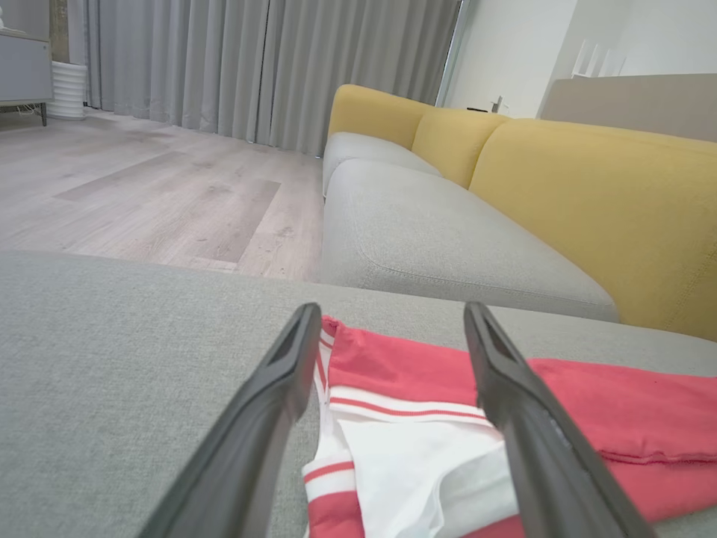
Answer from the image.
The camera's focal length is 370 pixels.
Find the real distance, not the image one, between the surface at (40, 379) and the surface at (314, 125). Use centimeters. 348.3
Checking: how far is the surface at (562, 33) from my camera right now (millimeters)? 1595
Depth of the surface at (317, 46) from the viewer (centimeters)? 316.4
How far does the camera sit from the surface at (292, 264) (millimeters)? 1287
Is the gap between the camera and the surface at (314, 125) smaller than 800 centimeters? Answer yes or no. yes
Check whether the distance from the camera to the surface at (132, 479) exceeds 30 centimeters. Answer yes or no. no
